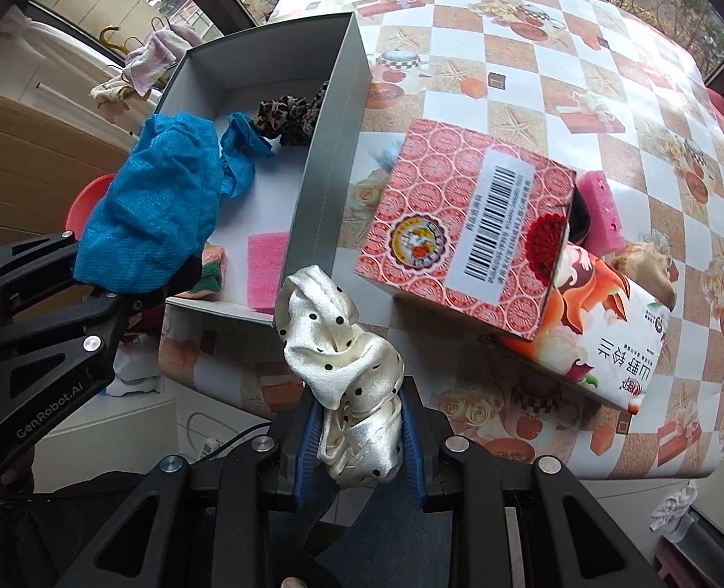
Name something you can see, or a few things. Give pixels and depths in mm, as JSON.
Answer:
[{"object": "tissue pack", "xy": [602, 335], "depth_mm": 166}, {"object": "pink sponge", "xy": [602, 210], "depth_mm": 188}, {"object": "cream polka-dot scrunchie", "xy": [342, 345], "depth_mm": 96}, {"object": "blue cloth", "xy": [153, 215], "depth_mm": 89}, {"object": "red patterned carton", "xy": [462, 230], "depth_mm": 111}]

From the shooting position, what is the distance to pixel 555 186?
4.10 inches

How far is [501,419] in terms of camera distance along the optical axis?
23.1 cm

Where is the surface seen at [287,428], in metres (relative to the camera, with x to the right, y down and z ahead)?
(-0.023, 0.041, 0.086)

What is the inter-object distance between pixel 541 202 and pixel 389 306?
17.5cm

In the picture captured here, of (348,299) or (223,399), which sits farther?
(223,399)

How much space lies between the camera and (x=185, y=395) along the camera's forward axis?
38.25 inches

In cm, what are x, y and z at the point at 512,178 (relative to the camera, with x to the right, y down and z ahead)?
(6.1, -4.7, 10.8)

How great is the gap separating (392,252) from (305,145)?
0.764 ft

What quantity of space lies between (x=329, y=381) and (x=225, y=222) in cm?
27.6

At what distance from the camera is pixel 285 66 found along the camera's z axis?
0.28m

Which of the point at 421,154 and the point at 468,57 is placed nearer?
the point at 421,154

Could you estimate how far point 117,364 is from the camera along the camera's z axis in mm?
799

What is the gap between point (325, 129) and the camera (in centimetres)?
20.1

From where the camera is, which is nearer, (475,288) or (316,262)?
(475,288)

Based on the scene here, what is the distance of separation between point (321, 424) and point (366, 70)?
0.33 meters

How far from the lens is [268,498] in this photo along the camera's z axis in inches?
2.48

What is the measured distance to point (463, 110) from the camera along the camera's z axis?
26.3 centimetres
